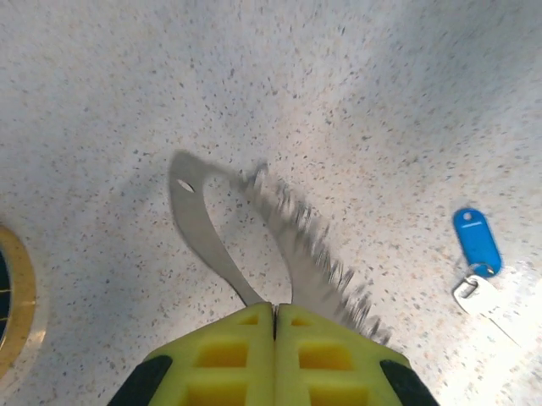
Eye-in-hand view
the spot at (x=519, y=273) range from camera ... 8.7 in
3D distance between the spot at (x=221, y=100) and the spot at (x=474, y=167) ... 8.2 in
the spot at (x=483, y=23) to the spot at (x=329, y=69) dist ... 5.1 in
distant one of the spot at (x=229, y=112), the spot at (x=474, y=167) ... the spot at (x=229, y=112)
